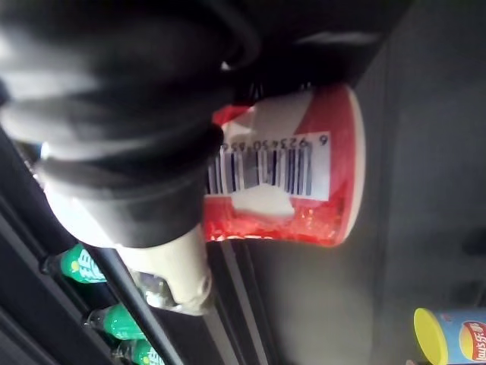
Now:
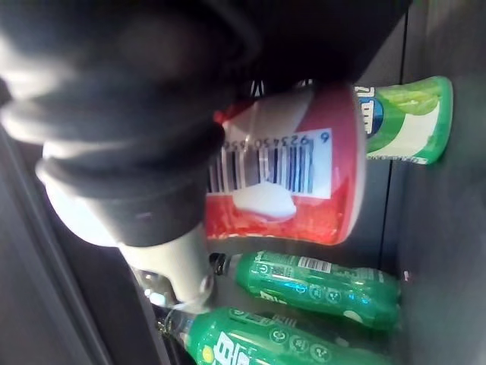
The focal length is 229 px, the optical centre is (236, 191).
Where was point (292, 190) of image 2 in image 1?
moved
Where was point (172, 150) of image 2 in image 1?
on the gripper
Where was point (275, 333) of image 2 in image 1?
hidden
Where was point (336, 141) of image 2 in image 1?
moved
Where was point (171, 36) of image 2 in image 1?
on the gripper
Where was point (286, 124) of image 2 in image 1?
moved
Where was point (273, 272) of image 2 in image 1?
hidden
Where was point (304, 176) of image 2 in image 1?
moved
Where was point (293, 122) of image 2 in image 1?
moved
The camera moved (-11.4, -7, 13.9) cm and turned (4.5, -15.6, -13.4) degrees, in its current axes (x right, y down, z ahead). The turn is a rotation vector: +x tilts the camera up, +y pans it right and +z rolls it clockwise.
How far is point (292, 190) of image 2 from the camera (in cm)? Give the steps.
Same point in image 1: it moved, so can't triangulate
Depth: about 7.9 cm
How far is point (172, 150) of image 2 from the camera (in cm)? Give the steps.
Same point in image 1: it moves with the camera, so can't triangulate
Depth: about 5.6 cm
